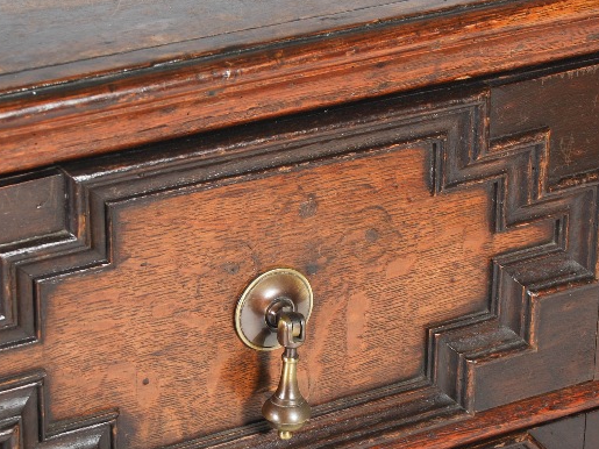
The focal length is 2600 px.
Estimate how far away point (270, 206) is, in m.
1.30
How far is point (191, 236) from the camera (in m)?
1.28
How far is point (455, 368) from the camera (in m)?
1.40
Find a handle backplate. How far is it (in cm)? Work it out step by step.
Position in the image: (265, 303)
Endpoints: (240, 339), (300, 272)
Size in pixels = sqrt((300 - 240)^2 + (339 - 272)^2) = 90 px
True size: about 4.6 cm
Distance = focal length * true size / size in pixels = 2600 * 4.6 / 90 = 132.9 cm
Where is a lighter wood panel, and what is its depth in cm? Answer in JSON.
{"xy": [202, 278], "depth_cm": 129.8}
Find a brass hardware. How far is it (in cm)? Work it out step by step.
Position in the image: (277, 328)
Endpoints: (271, 270), (289, 439)
Size in pixels = sqrt((289 - 271)^2 + (439 - 270)^2) = 170 px
True size: about 8.6 cm
Distance = focal length * true size / size in pixels = 2600 * 8.6 / 170 = 131.5 cm
